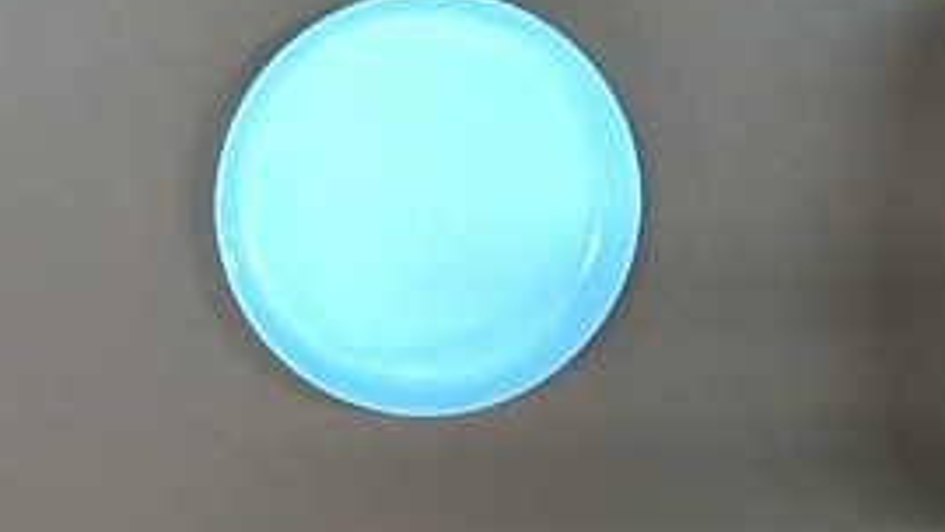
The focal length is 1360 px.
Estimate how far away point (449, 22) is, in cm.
59.0
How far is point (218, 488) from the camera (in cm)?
62.7
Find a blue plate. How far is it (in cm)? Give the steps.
Location: (428, 201)
Edges: (215, 203), (642, 203)
Apparent span = 642 - 215 = 427 px
True span ~ 18.7 cm
Depth = focal length * true span / apparent span = 1360 * 18.7 / 427 = 59.6 cm
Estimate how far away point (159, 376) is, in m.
0.619
